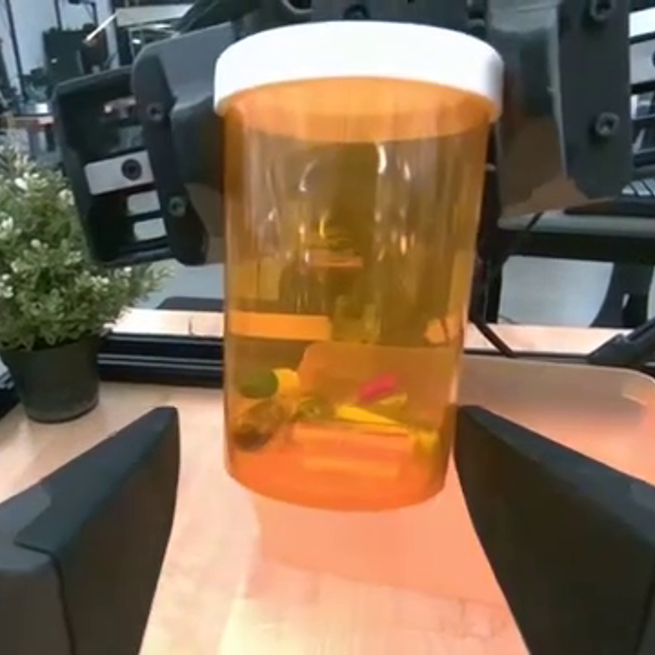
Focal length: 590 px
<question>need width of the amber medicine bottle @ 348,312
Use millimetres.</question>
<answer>It measures about 36 millimetres.</answer>
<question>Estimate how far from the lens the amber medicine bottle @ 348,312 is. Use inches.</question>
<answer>3.3 inches.</answer>
